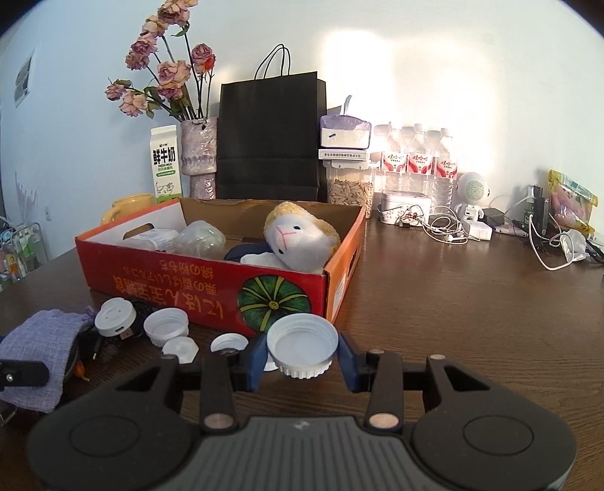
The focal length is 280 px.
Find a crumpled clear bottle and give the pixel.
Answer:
[200,240]

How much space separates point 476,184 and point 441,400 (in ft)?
2.087

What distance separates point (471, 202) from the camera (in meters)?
0.560

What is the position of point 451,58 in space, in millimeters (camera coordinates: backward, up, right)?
(-462, 522, 363)

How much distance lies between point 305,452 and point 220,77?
2.781 ft

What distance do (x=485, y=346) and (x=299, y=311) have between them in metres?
0.173

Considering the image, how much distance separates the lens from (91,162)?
0.871 metres

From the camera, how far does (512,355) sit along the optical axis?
194mm

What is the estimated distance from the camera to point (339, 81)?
567 mm

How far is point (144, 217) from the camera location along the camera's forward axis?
383 mm

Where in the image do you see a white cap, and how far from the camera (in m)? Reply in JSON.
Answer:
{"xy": [302, 346], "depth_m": 0.137}

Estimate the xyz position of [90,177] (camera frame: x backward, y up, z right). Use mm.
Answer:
(-900, 409, -917)

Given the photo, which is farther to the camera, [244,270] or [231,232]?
[231,232]

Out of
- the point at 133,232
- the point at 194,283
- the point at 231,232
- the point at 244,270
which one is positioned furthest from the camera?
the point at 231,232

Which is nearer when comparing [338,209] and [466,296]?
[466,296]

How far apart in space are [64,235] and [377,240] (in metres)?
1.565

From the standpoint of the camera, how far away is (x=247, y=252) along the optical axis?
1.061ft

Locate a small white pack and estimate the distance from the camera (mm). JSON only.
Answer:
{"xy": [151, 238], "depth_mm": 334}

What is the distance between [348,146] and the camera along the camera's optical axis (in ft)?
1.697

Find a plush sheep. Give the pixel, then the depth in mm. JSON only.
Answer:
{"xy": [298, 238], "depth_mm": 259}

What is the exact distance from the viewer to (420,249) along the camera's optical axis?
16.88 inches
